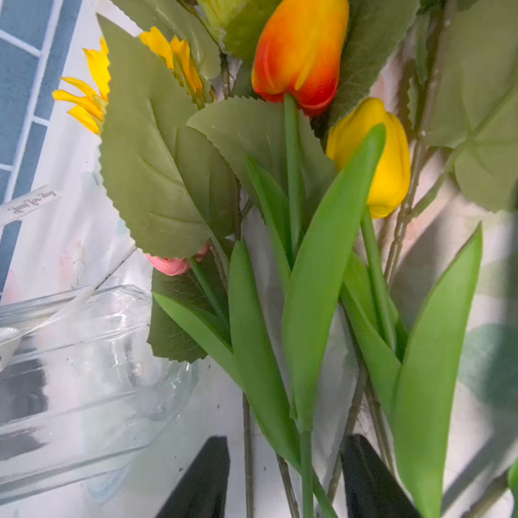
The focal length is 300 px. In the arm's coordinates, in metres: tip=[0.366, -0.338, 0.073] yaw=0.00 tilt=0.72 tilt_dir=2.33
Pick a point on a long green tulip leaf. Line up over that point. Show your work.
Long green tulip leaf: at (331, 234)
Where the gripper would land: (347, 382)
Error right in the image: about 0.009 m (measured in the arm's xy plane; from this camera angle, the point appears left of the landing spot)
Error up in the image: about 0.061 m
Image right, in the arm's axes = (cos(yaw), sin(yaw)) = (cos(0.00), sin(0.00)) = (1.000, 0.000)
Image up, in the arm's axes = (-sin(yaw), cos(yaw)) = (0.000, 1.000)
Move = error right * image right + error up * image up = 0.009 * (1.000, 0.000) + 0.061 * (0.000, 1.000) = (0.009, 0.061) m
New position = tip + move = (0.366, -0.338) + (0.009, 0.061) = (0.375, -0.277) m
Distance to move = sqrt(0.009^2 + 0.061^2) = 0.062 m
Lined up before the move (within 0.02 m)? 0.062 >= 0.02, so no
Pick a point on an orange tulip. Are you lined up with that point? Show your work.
Orange tulip: at (299, 52)
Where the gripper would land: (347, 382)
Error right in the image: about -0.001 m
Error up in the image: about 0.123 m
Image right, in the arm's axes = (cos(yaw), sin(yaw)) = (cos(0.00), sin(0.00)) = (1.000, 0.000)
Image up, in the arm's axes = (-sin(yaw), cos(yaw)) = (0.000, 1.000)
Move = error right * image right + error up * image up = -0.001 * (1.000, 0.000) + 0.123 * (0.000, 1.000) = (-0.001, 0.123) m
New position = tip + move = (0.366, -0.338) + (-0.001, 0.123) = (0.365, -0.215) m
Distance to move = sqrt((-0.001)^2 + 0.123^2) = 0.123 m
Lined up (within 0.02 m)? 0.123 >= 0.02, so no
